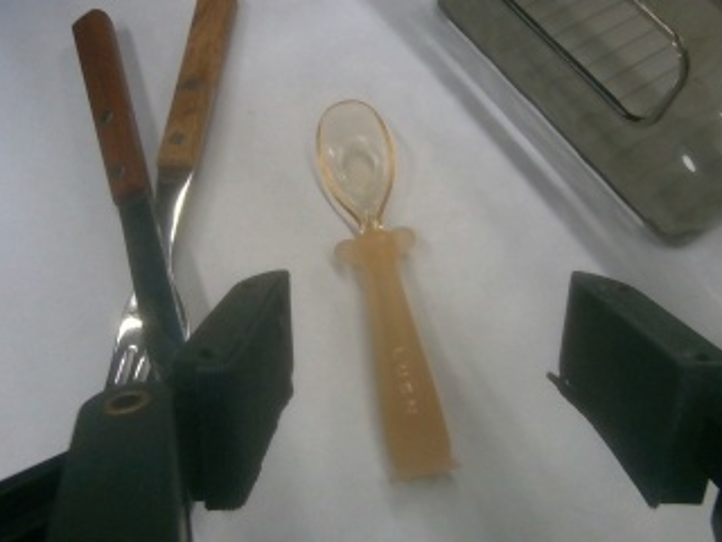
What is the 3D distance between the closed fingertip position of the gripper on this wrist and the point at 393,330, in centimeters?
3.9

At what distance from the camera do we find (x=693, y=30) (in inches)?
4.65

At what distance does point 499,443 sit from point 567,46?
0.164 m

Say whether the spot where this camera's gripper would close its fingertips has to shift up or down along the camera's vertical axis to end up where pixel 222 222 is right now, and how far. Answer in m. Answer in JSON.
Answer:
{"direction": "up", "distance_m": 0.024}

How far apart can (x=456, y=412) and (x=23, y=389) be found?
0.455 ft

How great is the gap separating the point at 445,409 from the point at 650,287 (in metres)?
0.082

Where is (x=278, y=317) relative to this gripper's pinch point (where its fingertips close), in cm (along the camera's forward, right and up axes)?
(-2.0, -2.9, -0.2)

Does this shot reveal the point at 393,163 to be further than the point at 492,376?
Yes

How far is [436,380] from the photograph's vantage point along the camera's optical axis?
15.5cm

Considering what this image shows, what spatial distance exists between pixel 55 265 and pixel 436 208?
138mm

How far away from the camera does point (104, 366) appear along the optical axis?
16.3cm

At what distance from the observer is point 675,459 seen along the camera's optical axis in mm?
69

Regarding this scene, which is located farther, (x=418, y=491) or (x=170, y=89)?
(x=170, y=89)

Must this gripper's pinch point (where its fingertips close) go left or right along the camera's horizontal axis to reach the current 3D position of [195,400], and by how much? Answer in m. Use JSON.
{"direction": "left", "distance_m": 0.037}

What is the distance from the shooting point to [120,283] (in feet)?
0.572

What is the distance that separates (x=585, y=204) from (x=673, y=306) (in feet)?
0.150

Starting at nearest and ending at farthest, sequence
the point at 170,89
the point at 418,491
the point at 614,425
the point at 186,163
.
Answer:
the point at 614,425 < the point at 418,491 < the point at 186,163 < the point at 170,89

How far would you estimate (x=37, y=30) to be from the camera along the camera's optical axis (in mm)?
225

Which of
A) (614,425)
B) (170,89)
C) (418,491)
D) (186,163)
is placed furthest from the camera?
(170,89)

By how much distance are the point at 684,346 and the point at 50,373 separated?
0.177 meters

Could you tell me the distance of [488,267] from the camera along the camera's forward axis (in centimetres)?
16.9

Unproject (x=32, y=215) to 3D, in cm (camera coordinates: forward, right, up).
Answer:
(18.7, -12.2, 2.1)

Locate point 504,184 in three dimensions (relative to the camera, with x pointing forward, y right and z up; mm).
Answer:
(181, 54, 33)

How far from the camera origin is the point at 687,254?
0.166m

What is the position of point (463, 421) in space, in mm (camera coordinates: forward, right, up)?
(150, 32, -46)

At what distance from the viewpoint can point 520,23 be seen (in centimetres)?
17.4

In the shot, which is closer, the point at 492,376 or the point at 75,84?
the point at 492,376
